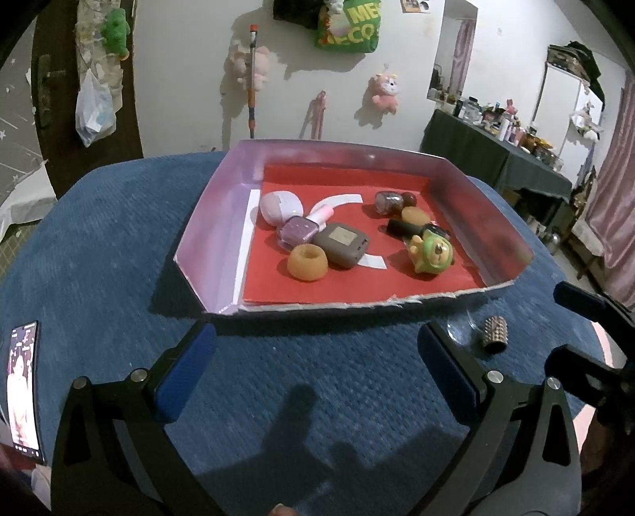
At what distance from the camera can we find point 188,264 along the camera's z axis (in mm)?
136

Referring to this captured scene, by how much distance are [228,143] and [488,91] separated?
1723 mm

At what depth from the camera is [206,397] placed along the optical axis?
0.126 metres

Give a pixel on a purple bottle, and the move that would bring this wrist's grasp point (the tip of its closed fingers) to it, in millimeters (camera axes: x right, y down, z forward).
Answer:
[300,231], offset (-13, -56, 88)

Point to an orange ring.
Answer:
(307, 261)

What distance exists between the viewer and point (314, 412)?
129mm

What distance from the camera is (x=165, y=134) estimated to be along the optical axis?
3.355 ft

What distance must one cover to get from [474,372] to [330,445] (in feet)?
0.331

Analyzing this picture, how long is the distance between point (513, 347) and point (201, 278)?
0.918 ft

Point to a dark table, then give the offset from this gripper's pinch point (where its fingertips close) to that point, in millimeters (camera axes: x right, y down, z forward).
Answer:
(495, 158), offset (839, -484, 717)

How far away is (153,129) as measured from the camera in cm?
97.7

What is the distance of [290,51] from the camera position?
853 mm

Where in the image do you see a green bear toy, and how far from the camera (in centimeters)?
[432, 252], 20.3 centimeters

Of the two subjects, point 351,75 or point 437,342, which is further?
point 351,75

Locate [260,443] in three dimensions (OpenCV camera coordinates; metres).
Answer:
(-0.033, 0.112, 0.111)

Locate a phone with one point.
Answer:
[24,390]

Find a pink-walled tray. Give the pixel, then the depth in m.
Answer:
(222, 186), 0.223 m

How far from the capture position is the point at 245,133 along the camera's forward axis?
3.728ft

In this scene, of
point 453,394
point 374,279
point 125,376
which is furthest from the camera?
point 374,279

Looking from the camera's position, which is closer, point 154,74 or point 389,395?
point 389,395

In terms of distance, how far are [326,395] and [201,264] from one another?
122mm

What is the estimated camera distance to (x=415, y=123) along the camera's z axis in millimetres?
1220

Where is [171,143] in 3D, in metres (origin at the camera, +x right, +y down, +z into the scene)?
(-0.785, -0.606, 1.070)
